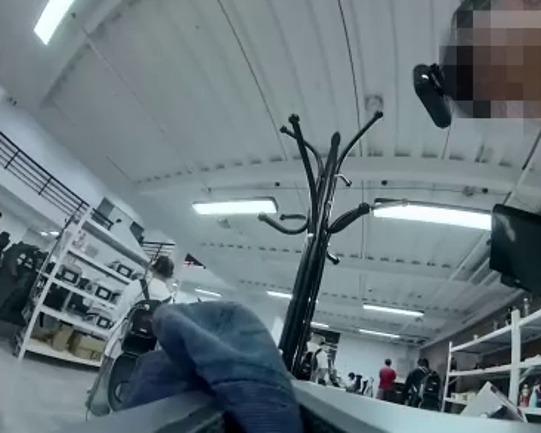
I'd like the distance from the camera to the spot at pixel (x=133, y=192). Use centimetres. 333cm.
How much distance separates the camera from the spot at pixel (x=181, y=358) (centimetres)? 9cm.
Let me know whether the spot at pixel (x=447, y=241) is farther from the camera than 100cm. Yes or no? Yes.
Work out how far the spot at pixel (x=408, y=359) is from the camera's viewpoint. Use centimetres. 351cm.
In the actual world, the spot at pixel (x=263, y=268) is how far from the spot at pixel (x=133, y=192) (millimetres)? 2715mm.
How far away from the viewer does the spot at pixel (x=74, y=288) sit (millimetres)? 2111mm.
